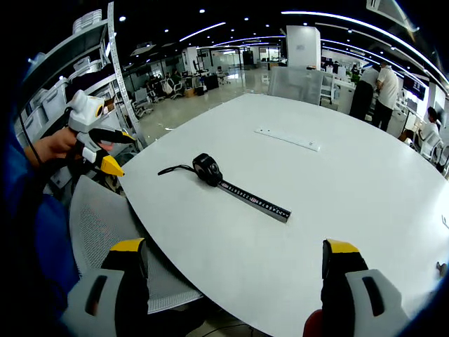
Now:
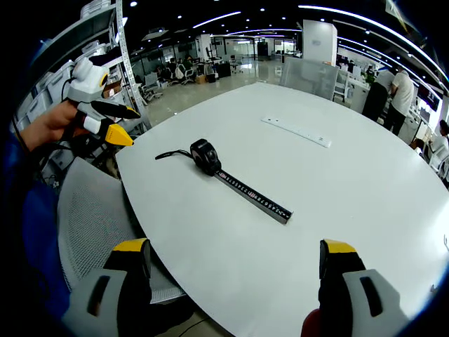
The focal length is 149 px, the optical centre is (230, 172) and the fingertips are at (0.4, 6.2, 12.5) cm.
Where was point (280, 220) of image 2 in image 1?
[281, 219]
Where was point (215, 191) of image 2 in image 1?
[219, 200]
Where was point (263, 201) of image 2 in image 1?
[264, 204]
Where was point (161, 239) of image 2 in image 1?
[172, 247]
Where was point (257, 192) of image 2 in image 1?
[258, 197]
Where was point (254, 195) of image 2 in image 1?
[255, 200]
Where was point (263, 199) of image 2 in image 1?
[264, 202]
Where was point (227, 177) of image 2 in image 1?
[229, 187]
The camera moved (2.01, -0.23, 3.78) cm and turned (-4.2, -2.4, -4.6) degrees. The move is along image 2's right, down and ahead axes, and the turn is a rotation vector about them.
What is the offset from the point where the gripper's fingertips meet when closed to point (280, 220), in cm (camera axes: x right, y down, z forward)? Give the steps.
Same point in image 1: (281, 219)
Lens distortion: small
Without the rotation = (281, 219) rotated by (4.2, 2.4, 4.6) degrees = (283, 212)
Shift in y = 212 - 220 = -8 px, too small to triangulate
Depth ≈ 29.0 cm
Right of the camera ≈ 10.7 cm
Down from the camera ≈ 10.1 cm
From the fingertips = (right, down, depth) - fingertips = (10.7, 10.1, 29.0) - (0.4, 6.2, 12.5) = (10.3, 3.9, 16.5) cm
Is that point where the fingertips would close? no
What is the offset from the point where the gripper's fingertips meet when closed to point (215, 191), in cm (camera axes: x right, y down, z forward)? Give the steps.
Same point in image 1: (219, 200)
Lens distortion: small
Without the rotation = (219, 200) rotated by (4.2, 2.4, 4.6) degrees = (224, 188)
Shift in x = 224 - 215 = 9 px, too small to triangulate
Depth ≈ 37.0 cm
Right of the camera = (x - centre x) * depth / focal length = (215 - 230) * 37.0 / 149 = -3.7 cm
Down from the camera = (y - centre y) * depth / focal length = (191 - 172) * 37.0 / 149 = 4.7 cm
From the fingertips = (right, down, depth) - fingertips = (-3.7, 4.7, 37.0) - (0.4, 6.2, 12.5) = (-4.1, -1.5, 24.5) cm
Is that point where the fingertips would close? no
